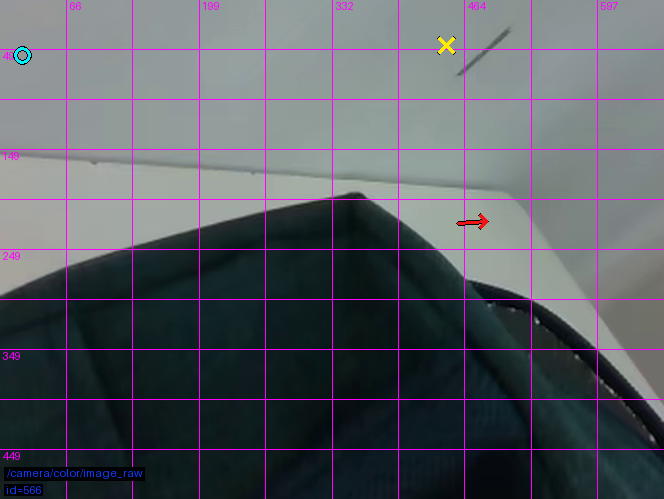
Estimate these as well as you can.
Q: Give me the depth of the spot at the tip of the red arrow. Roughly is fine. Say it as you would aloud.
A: eight hundred eighty-five millimetres
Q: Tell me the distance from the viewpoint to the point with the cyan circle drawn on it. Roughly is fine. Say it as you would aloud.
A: four hundred sixty-eight millimetres
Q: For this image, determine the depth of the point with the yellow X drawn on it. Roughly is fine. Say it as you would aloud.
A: six hundred fifty-three millimetres
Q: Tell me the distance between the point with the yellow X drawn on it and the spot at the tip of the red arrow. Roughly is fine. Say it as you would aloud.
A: two hundred fifty-six millimetres
